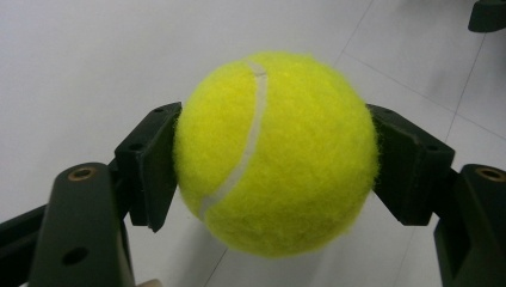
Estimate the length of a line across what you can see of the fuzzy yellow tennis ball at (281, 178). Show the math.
Actual size ≈ 4.9 cm
Endpoints: (251, 56), (300, 251)
Size in pixels = √((300 - 251)² + (251 - 56)²) = 201 px
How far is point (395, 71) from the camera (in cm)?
19.5
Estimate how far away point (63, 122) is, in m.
0.161
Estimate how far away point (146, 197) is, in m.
0.076
